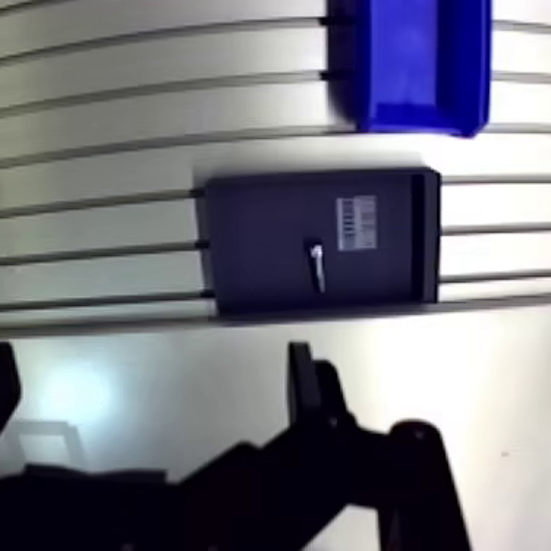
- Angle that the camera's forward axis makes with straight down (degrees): 17
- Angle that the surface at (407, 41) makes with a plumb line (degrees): 88
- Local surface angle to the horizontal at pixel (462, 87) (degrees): 83
